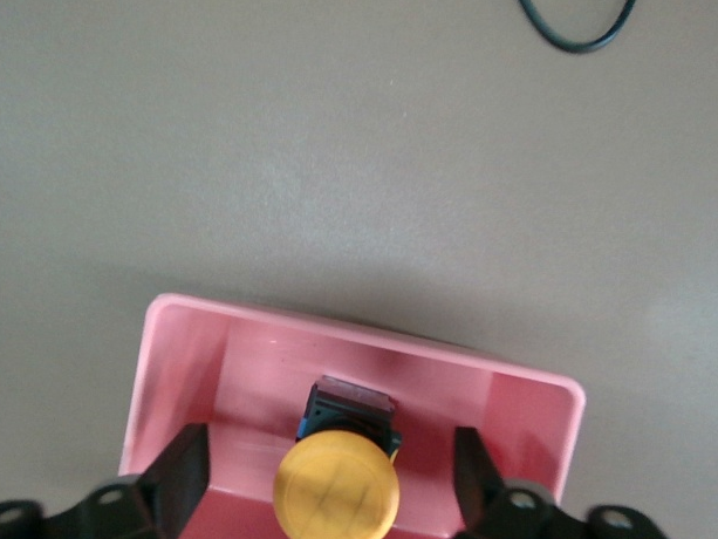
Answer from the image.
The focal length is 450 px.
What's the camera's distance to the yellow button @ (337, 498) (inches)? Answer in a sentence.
The distance between the lens and the yellow button @ (337, 498) is 5.4 in.
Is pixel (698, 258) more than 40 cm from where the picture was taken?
No
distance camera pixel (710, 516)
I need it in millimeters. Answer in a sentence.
The camera sees pixel (710, 516) at a depth of 217 mm.
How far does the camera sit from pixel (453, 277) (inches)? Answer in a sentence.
The camera sees pixel (453, 277) at a depth of 8.5 in.
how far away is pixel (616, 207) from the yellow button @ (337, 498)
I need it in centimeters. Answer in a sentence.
The yellow button @ (337, 498) and pixel (616, 207) sit about 18.1 cm from each other.
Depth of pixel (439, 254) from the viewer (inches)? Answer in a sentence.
Pixel (439, 254) is at a depth of 8.5 in.
